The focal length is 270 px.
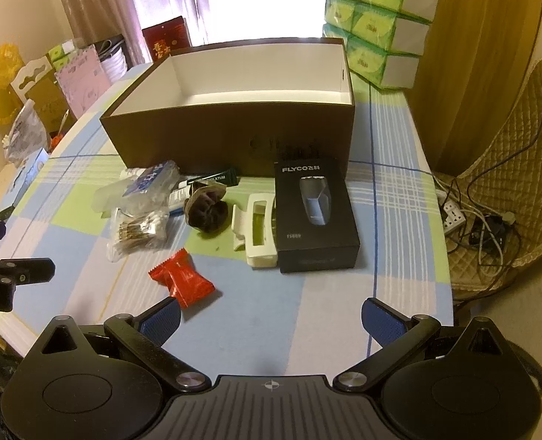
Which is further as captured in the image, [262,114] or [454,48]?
[454,48]

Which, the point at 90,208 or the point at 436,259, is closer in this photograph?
the point at 436,259

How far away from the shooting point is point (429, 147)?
79.1 cm

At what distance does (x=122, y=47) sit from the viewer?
118.3 cm

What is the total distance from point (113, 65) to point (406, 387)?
175.7 cm

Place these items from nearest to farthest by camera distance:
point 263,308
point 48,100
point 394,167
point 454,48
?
point 263,308 → point 394,167 → point 454,48 → point 48,100

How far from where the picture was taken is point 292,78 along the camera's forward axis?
466mm

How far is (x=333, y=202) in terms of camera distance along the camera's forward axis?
27.9 centimetres

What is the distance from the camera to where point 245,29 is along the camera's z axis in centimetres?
117.0

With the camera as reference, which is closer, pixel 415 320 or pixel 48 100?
pixel 415 320

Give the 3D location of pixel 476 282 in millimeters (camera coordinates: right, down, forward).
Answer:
(569, 169, 578)

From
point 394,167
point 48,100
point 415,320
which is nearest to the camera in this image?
point 415,320

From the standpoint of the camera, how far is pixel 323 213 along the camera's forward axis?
0.890 feet

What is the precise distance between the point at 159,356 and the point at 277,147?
0.289 meters

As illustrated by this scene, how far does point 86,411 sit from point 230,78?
531mm

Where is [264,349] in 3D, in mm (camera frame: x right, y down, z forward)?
(-6, 128, 246)

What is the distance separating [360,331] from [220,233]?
194 millimetres

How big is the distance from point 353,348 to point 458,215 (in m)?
0.625

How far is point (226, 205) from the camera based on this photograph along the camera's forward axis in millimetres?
327

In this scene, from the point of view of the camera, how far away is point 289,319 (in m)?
0.262

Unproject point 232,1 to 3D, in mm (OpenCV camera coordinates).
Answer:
(-189, -1109, 1031)

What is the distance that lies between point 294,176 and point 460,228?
0.631m

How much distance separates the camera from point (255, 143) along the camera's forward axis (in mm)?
317
